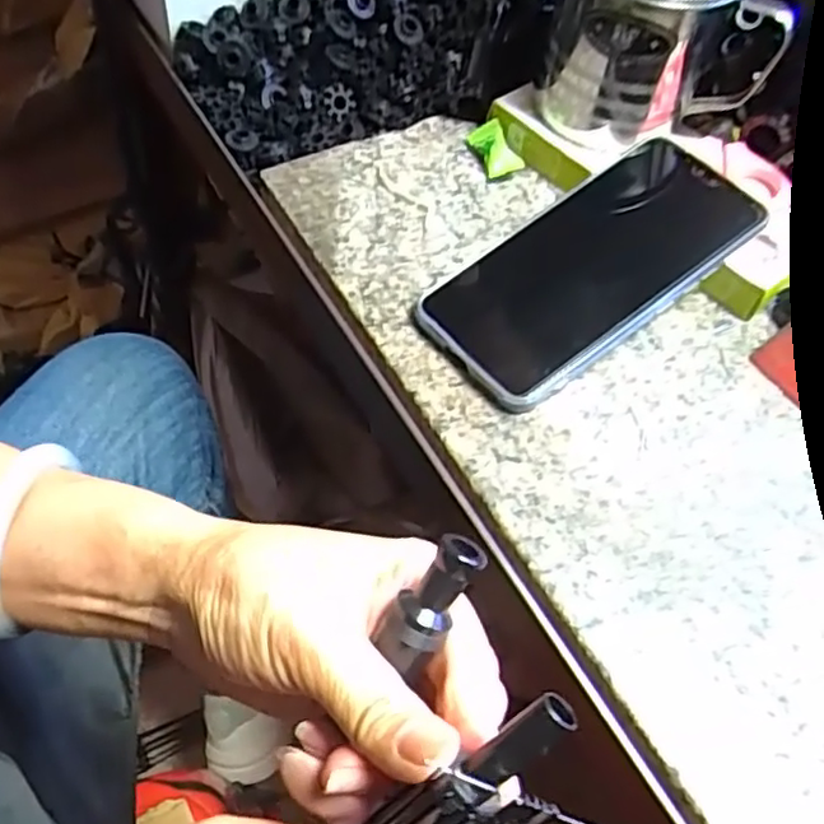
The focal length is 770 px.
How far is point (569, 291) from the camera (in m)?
0.350
